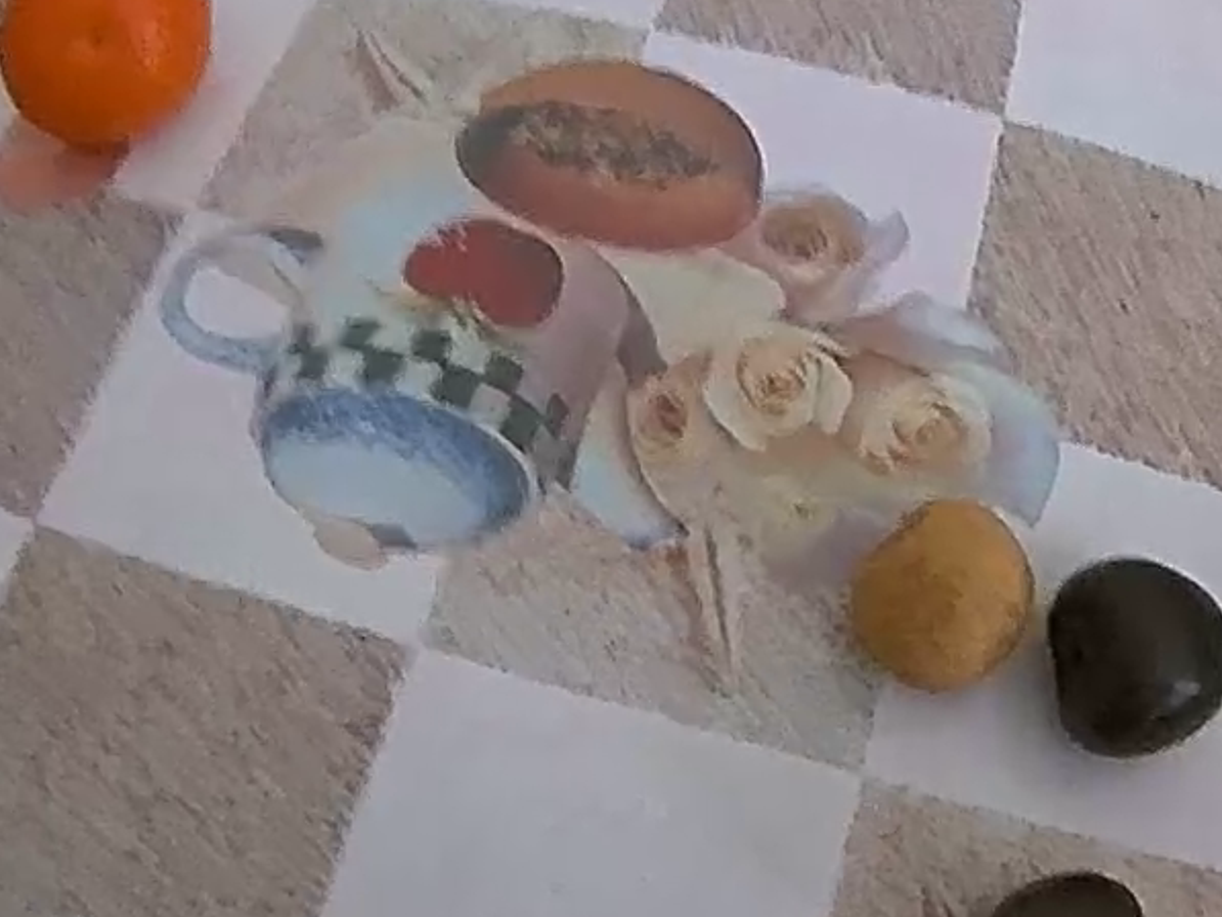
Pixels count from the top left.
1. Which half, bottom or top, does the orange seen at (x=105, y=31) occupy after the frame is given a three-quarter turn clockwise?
bottom
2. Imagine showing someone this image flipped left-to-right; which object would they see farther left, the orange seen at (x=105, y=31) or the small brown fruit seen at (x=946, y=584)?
the small brown fruit
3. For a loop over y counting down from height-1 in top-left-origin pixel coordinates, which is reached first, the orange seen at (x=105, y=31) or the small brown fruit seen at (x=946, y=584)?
the small brown fruit
